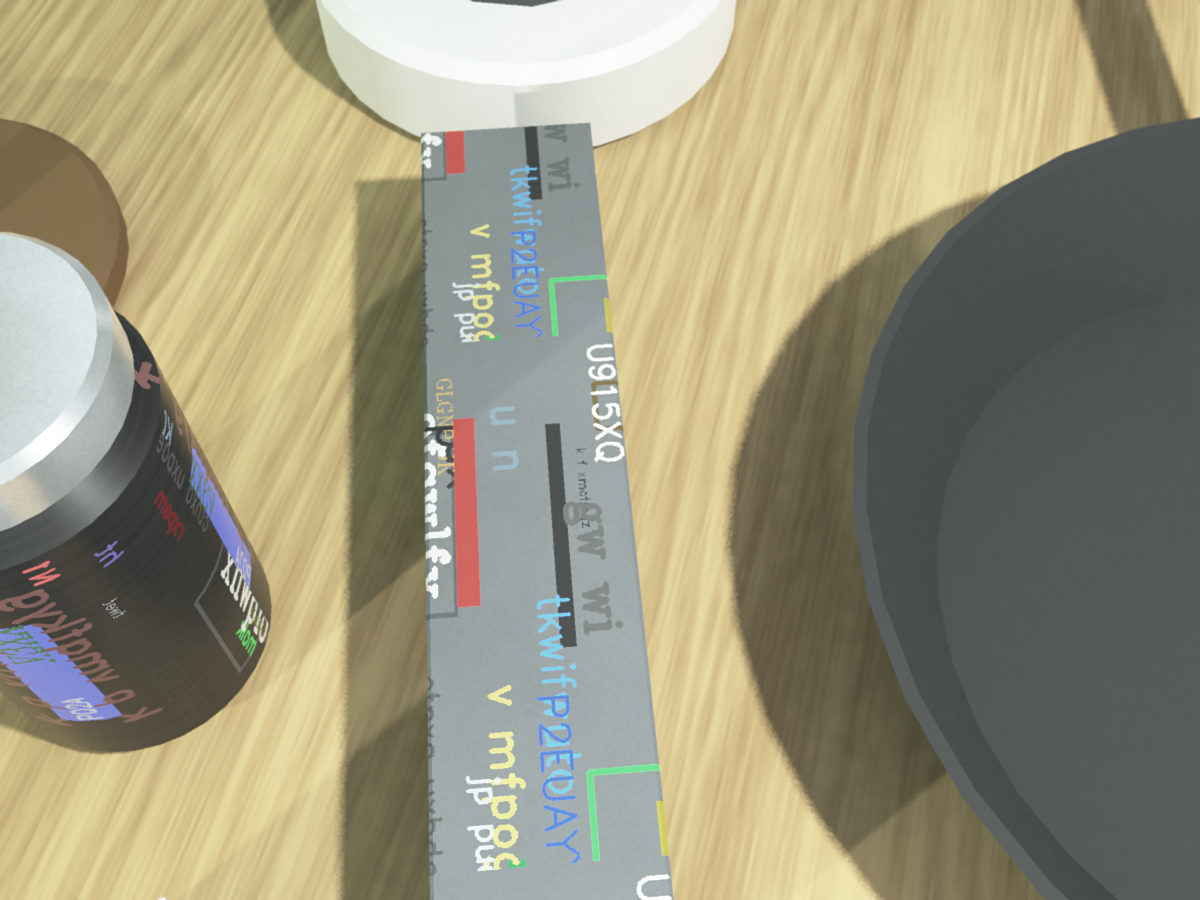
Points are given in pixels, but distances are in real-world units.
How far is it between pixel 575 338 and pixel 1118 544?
140 millimetres

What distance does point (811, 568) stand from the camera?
0.31 meters

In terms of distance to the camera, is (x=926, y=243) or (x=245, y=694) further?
(x=926, y=243)

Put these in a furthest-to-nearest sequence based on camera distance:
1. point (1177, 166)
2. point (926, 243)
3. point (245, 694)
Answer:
point (926, 243) > point (1177, 166) > point (245, 694)

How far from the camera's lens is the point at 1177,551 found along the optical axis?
1.013 feet

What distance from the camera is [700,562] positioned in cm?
31.2

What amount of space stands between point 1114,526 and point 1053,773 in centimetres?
6.6

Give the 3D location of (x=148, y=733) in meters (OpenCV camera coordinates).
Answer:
(-0.097, 0.061, 0.276)

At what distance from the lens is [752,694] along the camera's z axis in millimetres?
295

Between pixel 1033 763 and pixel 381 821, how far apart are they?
0.14 metres

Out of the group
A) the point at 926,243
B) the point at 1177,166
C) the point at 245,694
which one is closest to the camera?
the point at 245,694

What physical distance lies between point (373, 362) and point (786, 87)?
0.16 m

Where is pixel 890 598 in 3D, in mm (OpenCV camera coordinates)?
(60, 31, 263)

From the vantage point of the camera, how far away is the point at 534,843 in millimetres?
238

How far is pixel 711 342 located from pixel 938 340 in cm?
6.4

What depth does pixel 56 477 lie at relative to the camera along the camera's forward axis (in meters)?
0.20

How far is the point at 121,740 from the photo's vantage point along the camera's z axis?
27.6 cm

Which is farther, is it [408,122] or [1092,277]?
[408,122]

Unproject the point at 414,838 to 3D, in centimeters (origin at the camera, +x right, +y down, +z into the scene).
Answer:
(-4.0, 8.4, 27.8)

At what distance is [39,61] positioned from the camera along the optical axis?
0.41 m

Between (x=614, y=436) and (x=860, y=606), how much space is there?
0.07m

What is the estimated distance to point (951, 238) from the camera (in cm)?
30.7
